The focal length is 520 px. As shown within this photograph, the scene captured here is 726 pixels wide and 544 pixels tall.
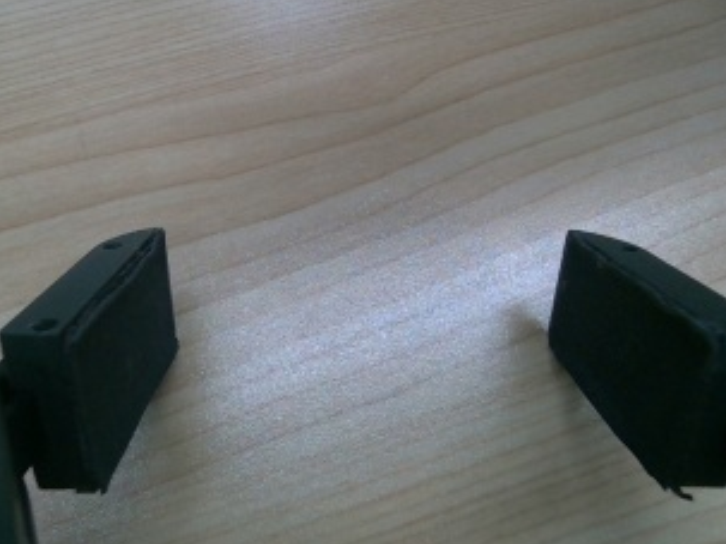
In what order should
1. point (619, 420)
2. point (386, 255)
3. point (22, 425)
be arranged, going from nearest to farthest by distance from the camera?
point (22, 425)
point (619, 420)
point (386, 255)

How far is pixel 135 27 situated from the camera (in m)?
0.137

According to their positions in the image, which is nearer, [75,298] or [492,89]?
[75,298]

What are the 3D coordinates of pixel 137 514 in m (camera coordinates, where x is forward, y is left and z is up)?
(0.088, 0.039, -0.042)

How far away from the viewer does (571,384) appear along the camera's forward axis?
0.104m

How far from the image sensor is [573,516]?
0.307 ft

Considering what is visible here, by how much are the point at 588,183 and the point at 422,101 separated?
4.4 cm

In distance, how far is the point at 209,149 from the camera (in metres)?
0.122

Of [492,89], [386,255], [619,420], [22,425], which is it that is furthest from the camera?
[492,89]

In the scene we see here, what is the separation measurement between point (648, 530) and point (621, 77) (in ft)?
0.357

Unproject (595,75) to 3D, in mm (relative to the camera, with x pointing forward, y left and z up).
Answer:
(140, -61, 52)

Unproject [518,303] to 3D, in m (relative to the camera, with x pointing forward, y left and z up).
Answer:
(0.111, -0.032, -0.006)

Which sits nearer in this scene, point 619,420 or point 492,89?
point 619,420

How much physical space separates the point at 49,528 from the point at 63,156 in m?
0.080

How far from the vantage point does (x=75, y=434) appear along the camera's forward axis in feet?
0.205

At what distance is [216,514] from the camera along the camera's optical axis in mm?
89

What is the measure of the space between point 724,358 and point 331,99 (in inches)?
3.90

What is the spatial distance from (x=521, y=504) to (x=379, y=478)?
2.5cm

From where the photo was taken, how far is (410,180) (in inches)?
4.80

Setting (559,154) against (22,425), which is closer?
(22,425)

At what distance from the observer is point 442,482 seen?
9.4 centimetres

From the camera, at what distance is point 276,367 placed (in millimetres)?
101

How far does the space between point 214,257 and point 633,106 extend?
111 millimetres
